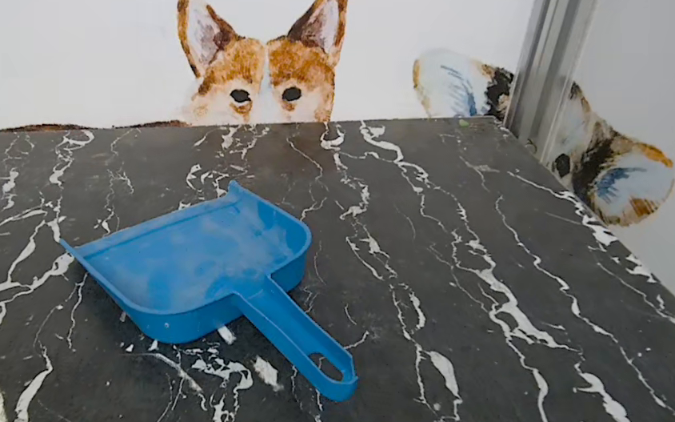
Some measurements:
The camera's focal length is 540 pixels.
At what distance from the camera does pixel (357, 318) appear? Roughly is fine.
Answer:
30 cm, roughly.
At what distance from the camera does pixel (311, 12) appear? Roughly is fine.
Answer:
49 cm, roughly.
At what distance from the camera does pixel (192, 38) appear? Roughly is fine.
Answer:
48 cm, roughly.
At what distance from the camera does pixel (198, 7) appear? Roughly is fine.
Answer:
47 cm, roughly.
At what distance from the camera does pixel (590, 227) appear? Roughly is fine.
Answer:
39 cm, roughly.
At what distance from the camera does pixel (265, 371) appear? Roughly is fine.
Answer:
26 cm, roughly.
